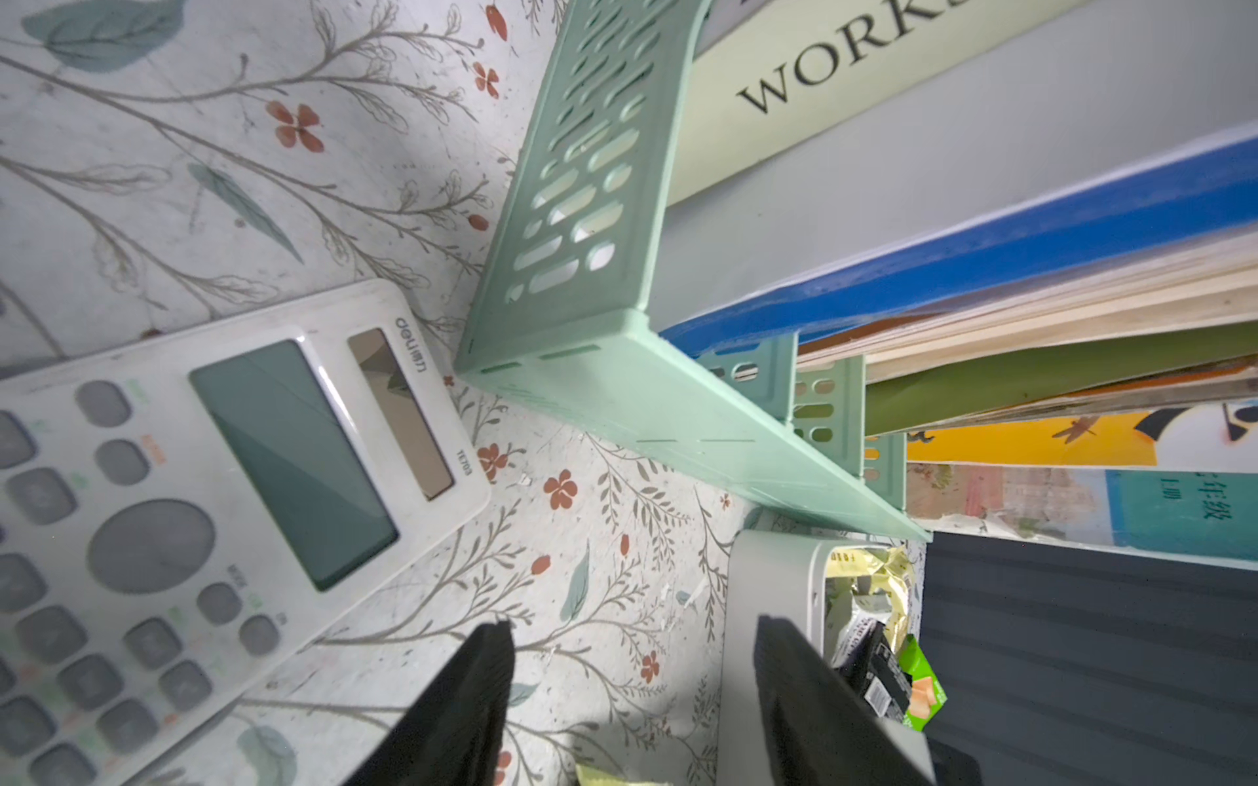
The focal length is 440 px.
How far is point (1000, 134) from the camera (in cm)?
10.2
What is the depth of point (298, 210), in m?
0.129
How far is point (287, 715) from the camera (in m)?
0.120
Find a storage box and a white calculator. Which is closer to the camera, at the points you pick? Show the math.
Storage box: at (768, 585), depth ≈ 26.1 cm
White calculator: at (225, 477), depth ≈ 10.4 cm
Depths: 10.4 < 26.1
Closer to the camera: white calculator
